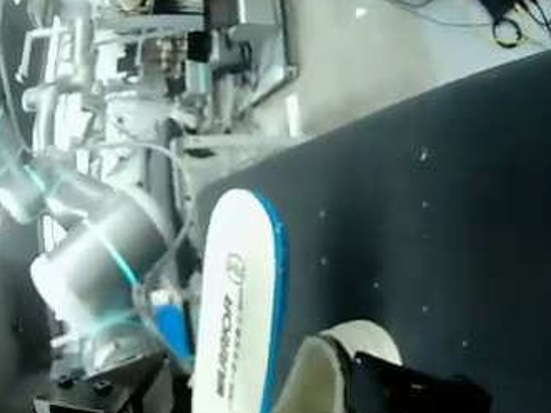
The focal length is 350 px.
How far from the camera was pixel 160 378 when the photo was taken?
0.092 metres

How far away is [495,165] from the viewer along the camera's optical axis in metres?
0.150

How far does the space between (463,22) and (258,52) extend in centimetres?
146.9

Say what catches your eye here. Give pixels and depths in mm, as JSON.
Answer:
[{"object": "insole", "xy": [235, 358], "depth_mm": 137}]

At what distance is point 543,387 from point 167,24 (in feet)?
7.357

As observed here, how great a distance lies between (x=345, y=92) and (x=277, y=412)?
1380 mm

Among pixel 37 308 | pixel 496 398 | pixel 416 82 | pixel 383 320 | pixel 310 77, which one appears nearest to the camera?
pixel 496 398

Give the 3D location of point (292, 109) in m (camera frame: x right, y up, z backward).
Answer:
(0.094, 0.534, -1.881)

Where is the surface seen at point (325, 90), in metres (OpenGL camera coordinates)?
(0.234, 0.539, -1.570)

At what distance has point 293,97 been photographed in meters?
1.857

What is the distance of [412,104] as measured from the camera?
202 millimetres

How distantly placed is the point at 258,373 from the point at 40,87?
4.896 ft

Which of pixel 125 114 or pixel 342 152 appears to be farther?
pixel 125 114

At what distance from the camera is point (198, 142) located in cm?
141.7

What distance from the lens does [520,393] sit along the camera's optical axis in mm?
129

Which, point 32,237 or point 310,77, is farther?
point 32,237

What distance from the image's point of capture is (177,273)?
54.21 inches

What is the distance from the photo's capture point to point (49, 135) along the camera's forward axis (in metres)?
1.178
